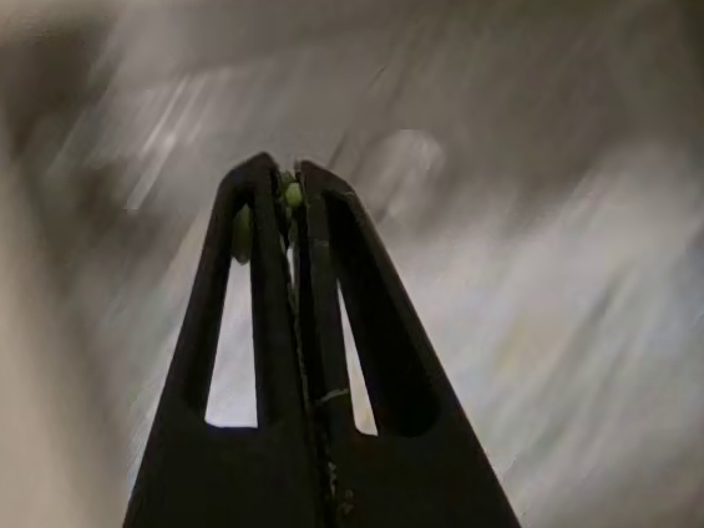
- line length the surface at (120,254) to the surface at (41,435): 7.2 cm.
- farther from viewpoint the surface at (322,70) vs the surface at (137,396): The surface at (322,70).
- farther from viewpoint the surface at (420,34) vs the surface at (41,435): The surface at (420,34).
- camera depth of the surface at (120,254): 29.6 cm.
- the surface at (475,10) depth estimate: 39.0 cm.
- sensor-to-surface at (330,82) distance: 34.7 cm.
